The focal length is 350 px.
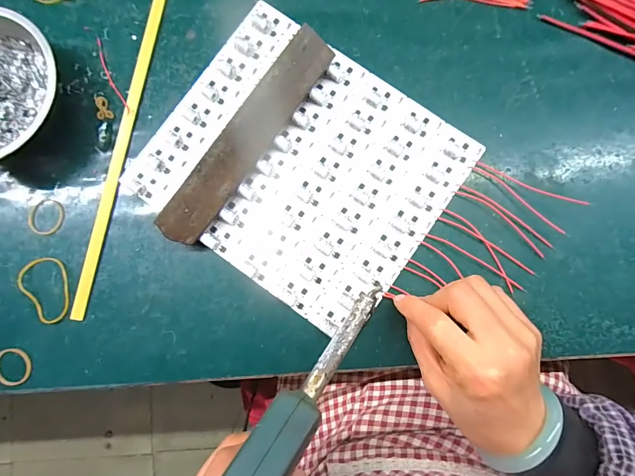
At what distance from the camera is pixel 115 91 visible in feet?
1.030

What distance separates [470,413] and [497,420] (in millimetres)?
15

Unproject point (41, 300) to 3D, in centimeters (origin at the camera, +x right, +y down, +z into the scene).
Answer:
(-23.1, 5.3, 29.7)

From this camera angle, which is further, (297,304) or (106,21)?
(106,21)

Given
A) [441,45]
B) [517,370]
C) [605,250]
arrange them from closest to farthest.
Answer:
[517,370]
[605,250]
[441,45]

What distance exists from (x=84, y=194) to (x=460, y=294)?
1.032 ft

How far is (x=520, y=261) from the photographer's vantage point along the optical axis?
27.9 cm

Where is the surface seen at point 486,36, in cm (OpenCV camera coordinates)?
(15.0, -17.9, 30.8)

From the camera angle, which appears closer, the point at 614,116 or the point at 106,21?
the point at 614,116

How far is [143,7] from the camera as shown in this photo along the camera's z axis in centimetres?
32.6

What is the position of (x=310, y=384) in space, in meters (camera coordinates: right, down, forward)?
(-0.004, 0.087, 0.204)

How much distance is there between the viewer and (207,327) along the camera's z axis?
28.4cm

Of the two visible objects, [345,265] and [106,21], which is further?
[106,21]

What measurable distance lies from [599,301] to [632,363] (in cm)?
45.1

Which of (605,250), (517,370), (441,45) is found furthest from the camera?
(441,45)

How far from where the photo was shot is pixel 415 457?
289mm

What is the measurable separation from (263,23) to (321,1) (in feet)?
0.190

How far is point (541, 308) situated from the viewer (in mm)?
273

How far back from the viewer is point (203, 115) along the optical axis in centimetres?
30.7

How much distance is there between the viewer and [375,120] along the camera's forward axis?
11.78 inches

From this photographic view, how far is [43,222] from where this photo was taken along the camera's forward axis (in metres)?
0.304

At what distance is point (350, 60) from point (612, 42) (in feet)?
0.761

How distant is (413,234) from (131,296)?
0.788ft
